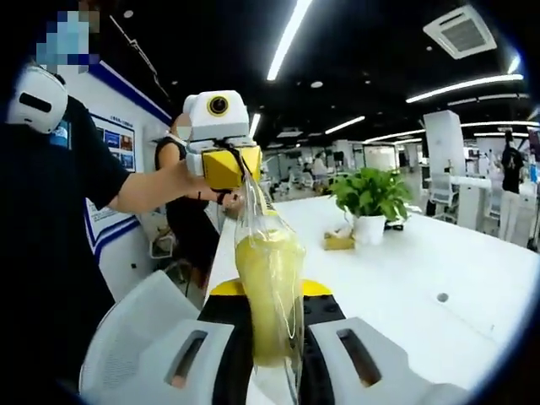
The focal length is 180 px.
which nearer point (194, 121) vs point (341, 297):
point (194, 121)
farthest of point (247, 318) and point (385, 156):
point (385, 156)
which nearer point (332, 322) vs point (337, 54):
point (332, 322)
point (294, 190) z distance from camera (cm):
567.9
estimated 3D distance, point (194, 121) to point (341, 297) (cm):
49.7
